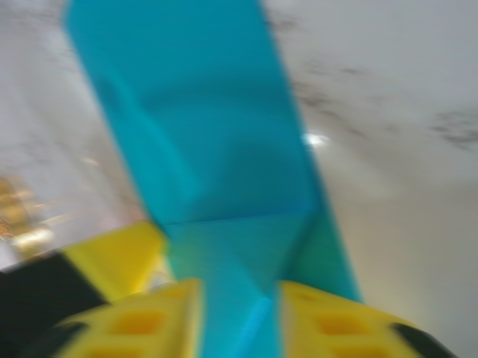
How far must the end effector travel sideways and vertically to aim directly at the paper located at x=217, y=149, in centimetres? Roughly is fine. left: 1; up: 4
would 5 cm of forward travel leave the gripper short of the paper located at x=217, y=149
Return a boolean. false
